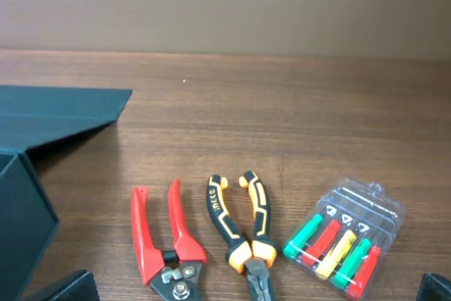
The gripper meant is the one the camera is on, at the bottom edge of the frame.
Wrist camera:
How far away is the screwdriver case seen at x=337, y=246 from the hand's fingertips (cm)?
Looks like 19.7 centimeters.

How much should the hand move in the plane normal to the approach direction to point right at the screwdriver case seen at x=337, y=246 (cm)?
Move the gripper 6.5 centimeters to the right and 10.4 centimeters down.

